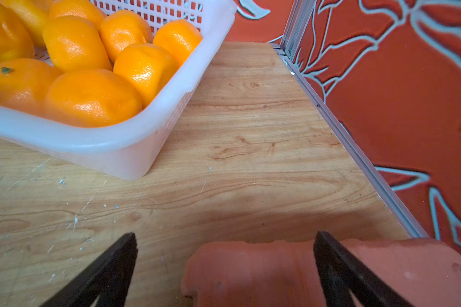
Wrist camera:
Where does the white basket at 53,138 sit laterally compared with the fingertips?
left: 79 mm

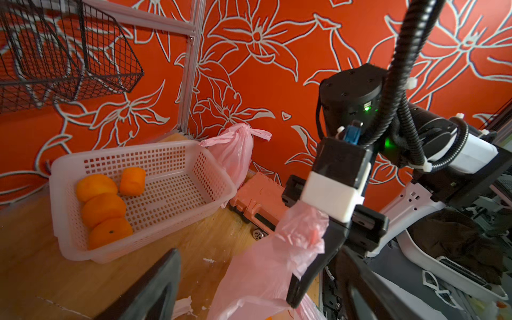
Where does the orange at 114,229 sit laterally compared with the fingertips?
left: 300 mm

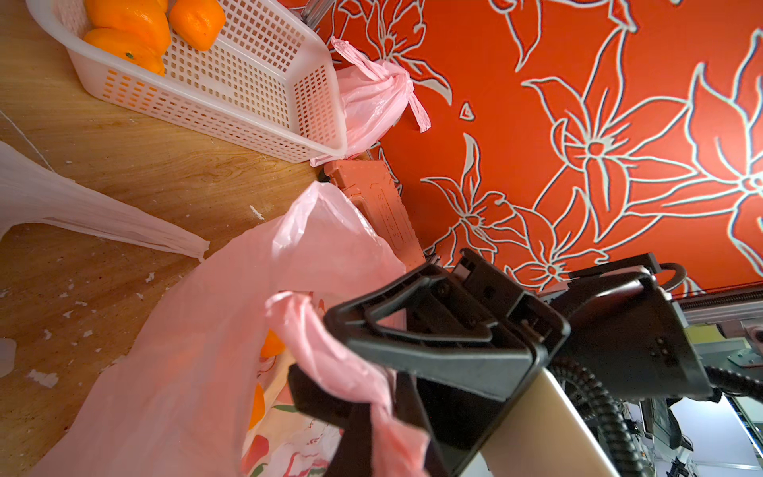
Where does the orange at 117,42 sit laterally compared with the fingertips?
left: 296 mm

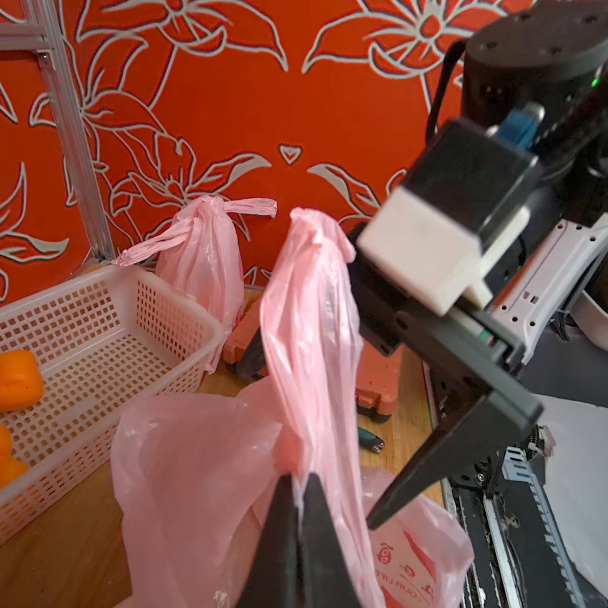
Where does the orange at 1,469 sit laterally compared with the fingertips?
left: 307 mm

